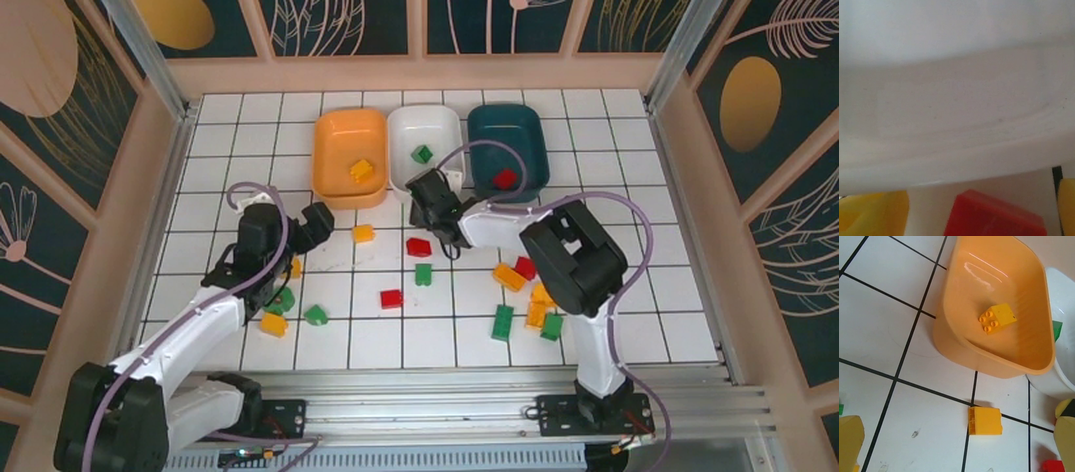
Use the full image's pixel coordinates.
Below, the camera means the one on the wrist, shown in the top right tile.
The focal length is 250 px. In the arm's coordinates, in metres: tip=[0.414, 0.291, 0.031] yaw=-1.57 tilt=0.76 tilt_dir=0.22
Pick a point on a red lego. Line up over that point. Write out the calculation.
Red lego: at (992, 226)
Going straight down, the gripper lands at: (982, 195)
Gap right in the picture ≈ 0.005 m
Gap up in the picture ≈ -0.009 m
Picture right, in the arm's axes = (cos(yaw), sin(yaw)) = (cos(-1.57), sin(-1.57)) = (0.001, -1.000)
Picture up, in the arm's axes = (-sin(yaw), cos(yaw)) = (1.000, 0.001)
Move = gap right × picture right + gap up × picture up = 0.005 × (0.001, -1.000) + (-0.009) × (1.000, 0.001) = (-0.009, -0.005) m
Goal = tip + move = (0.414, 0.291) + (-0.009, -0.005) = (0.405, 0.286) m
Distance to move = √((-0.009)² + (-0.005)²) = 0.010 m
Lined up to begin with (within 0.02 m)? 0.010 < 0.02, so yes
